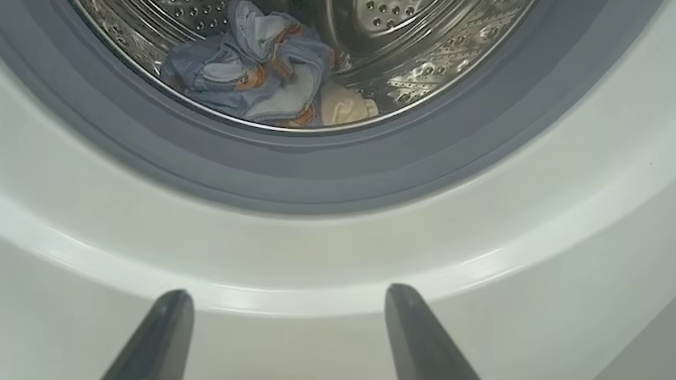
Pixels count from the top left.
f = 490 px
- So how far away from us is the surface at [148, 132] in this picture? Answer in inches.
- ~9.7 in.
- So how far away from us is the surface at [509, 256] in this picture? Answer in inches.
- ~12.3 in.
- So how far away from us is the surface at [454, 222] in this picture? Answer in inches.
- ~11.9 in.
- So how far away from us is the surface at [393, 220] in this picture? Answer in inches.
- ~11.7 in.
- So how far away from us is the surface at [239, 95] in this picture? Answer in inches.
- ~15.8 in.
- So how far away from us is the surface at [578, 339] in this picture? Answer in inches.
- ~14.8 in.
